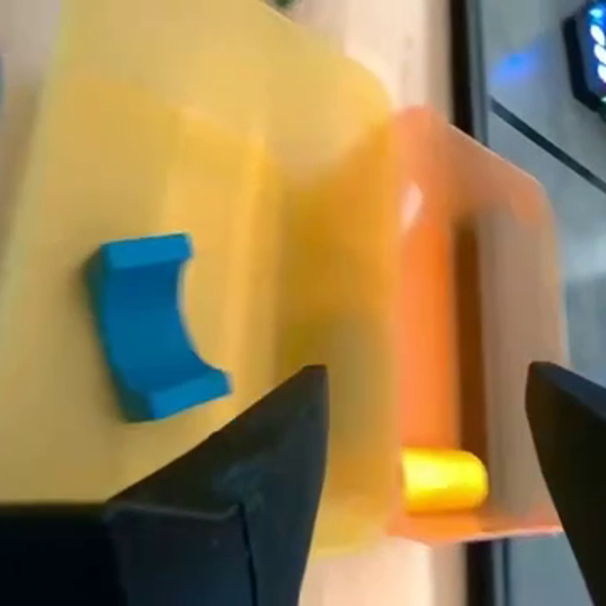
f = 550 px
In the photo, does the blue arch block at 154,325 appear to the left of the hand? yes
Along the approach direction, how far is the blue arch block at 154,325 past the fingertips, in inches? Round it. 3 in
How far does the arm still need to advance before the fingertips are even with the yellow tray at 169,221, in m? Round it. 0.13 m
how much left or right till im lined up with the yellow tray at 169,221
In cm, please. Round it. 9 cm to the left
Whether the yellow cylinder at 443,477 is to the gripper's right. yes
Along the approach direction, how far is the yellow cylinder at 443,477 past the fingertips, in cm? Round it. 12 cm
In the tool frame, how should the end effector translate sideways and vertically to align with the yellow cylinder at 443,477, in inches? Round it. 1 in to the right / 4 in down
